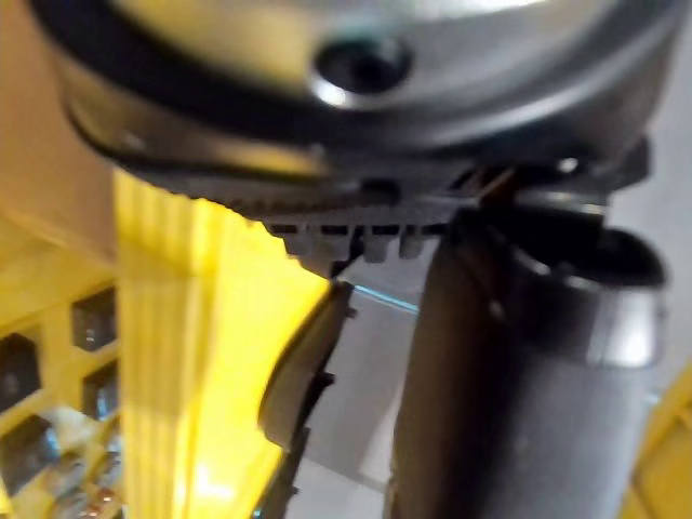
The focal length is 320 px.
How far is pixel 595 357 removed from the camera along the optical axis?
3.9cm

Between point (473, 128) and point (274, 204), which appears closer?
point (473, 128)

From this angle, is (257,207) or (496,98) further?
(257,207)

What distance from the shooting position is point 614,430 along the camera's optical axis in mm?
43

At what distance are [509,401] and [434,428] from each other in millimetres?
21

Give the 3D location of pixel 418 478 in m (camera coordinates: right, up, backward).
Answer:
(0.012, -0.041, -0.067)

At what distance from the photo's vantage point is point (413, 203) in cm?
6.2

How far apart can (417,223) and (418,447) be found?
0.159 feet

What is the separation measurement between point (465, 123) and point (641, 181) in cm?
3.0

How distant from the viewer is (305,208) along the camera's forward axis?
0.07m

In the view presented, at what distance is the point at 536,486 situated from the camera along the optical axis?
0.05m

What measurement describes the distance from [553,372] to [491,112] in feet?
0.11

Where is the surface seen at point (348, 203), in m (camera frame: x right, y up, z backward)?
(-0.002, 0.014, -0.060)

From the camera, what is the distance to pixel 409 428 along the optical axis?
0.239ft

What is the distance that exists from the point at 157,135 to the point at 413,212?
4.7 centimetres

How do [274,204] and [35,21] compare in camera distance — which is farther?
[274,204]

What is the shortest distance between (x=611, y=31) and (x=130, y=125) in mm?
64

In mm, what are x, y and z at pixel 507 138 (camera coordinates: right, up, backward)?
(20, 19, -43)

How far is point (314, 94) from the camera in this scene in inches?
1.70

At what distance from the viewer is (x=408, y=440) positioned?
0.07 meters

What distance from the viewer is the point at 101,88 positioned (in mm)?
44
